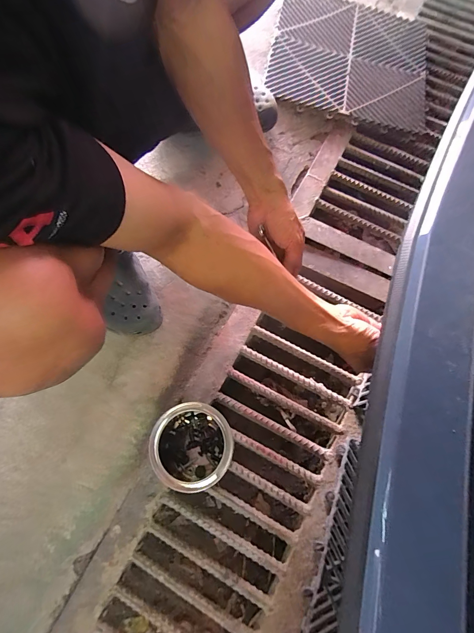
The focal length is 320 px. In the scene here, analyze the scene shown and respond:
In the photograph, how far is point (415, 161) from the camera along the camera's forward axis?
0.761 m

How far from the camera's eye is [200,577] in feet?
1.920

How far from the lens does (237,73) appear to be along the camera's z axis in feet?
1.230

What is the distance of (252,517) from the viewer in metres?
0.520

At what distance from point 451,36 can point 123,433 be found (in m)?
1.453

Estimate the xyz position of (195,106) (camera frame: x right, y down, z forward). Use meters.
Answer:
(-0.051, -0.254, 0.392)

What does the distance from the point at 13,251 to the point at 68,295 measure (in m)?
0.040

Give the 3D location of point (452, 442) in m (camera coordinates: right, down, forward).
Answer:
(0.214, 0.125, 0.322)

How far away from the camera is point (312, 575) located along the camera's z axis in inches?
19.06

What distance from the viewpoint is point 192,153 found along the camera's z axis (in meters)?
0.685

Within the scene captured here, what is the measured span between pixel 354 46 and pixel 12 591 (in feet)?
4.454

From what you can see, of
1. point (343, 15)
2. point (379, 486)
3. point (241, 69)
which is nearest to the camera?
point (379, 486)

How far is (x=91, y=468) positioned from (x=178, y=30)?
1.985 feet

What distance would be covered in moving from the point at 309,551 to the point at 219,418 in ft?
0.871

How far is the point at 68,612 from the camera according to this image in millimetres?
478

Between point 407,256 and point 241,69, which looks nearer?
point 241,69

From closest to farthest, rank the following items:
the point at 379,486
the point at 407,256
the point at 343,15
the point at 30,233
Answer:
the point at 30,233
the point at 379,486
the point at 407,256
the point at 343,15

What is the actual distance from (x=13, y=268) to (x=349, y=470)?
53.3 centimetres

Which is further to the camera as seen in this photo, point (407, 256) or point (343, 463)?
point (343, 463)

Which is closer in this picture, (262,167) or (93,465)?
(262,167)

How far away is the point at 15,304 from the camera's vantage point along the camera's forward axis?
186mm

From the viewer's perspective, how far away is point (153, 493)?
52.6 cm

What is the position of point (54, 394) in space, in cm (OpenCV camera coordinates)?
(-30.8, 13.1, 54.5)
